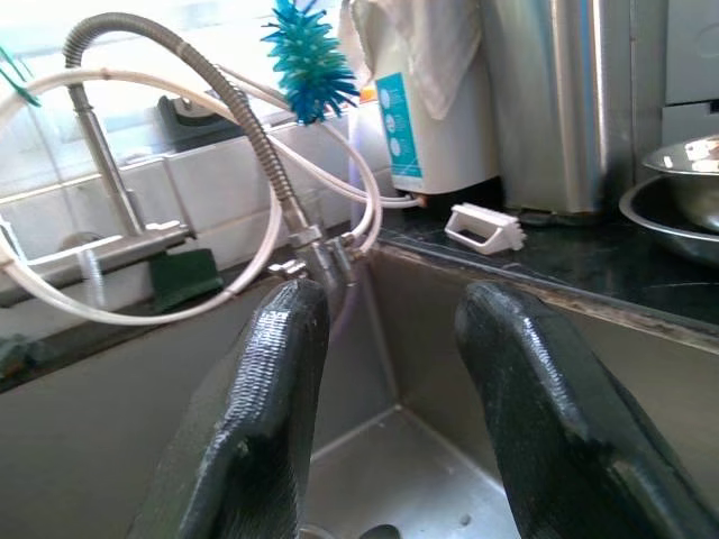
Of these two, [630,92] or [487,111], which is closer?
[630,92]

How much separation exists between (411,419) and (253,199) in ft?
1.00

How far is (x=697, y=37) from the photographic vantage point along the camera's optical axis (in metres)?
0.32

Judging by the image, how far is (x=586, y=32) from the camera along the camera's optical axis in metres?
0.31

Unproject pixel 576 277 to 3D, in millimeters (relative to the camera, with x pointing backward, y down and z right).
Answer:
(-281, 3, 137)

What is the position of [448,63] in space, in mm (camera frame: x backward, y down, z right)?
(-387, -186, 77)

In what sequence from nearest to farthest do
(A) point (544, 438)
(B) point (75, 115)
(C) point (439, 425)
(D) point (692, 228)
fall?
(A) point (544, 438)
(D) point (692, 228)
(B) point (75, 115)
(C) point (439, 425)

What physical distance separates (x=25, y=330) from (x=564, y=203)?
1.531ft

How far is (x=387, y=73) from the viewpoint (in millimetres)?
432

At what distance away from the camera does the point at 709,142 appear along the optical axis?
0.32 metres

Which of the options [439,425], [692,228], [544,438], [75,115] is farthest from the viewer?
[439,425]

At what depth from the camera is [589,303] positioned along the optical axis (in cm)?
26.0

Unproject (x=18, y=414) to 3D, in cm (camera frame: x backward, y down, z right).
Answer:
(-35.4, 11.2, -27.4)

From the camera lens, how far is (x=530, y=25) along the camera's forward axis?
0.33m

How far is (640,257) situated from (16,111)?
466mm

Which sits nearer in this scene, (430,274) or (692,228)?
(692,228)

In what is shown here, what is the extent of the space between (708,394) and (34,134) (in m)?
0.49

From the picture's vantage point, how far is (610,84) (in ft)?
1.04

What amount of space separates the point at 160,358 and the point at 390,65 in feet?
1.14

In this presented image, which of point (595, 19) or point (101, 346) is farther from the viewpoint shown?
point (101, 346)

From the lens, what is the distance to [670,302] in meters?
0.23

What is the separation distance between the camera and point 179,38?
303mm

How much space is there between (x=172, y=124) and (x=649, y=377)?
0.47 metres
